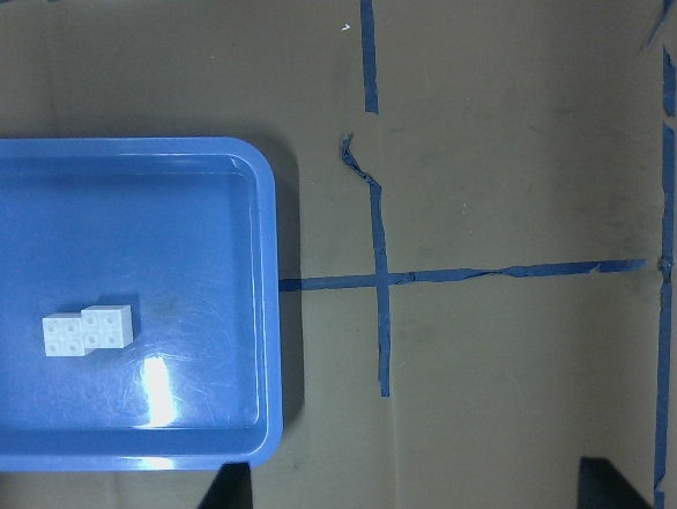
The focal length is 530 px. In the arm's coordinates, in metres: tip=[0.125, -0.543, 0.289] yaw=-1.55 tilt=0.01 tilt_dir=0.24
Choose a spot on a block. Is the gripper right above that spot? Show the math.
Block: at (106, 323)
Going straight down, the gripper lands at: (388, 317)
Error right in the picture ≈ -0.226 m
Error up in the picture ≈ 0.003 m
Picture right, in the arm's axes = (cos(yaw), sin(yaw)) = (cos(-1.55), sin(-1.55)) = (0.021, -1.000)
Picture up, in the arm's axes = (-sin(yaw), cos(yaw)) = (1.000, 0.021)
Move = error right × picture right + error up × picture up = -0.226 × (0.021, -1.000) + 0.003 × (1.000, 0.021) = (-0.002, 0.226) m
New position = tip + move = (0.125, -0.543) + (-0.002, 0.226) = (0.123, -0.317) m
Distance to move = √((-0.002)² + 0.226²) = 0.226 m
Lined up (within 0.02 m)? 0.226 ≥ 0.02, so no
